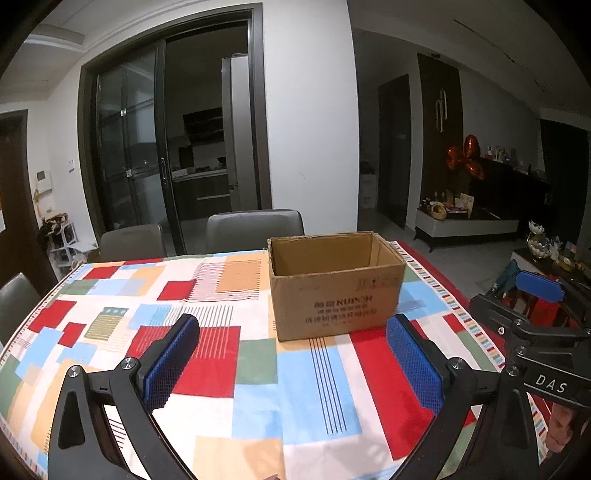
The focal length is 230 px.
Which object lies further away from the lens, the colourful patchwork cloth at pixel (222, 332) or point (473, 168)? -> point (473, 168)
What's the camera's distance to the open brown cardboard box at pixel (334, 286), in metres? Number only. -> 0.35
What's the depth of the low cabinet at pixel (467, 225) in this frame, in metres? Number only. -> 2.05
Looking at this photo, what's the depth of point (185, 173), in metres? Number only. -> 3.02
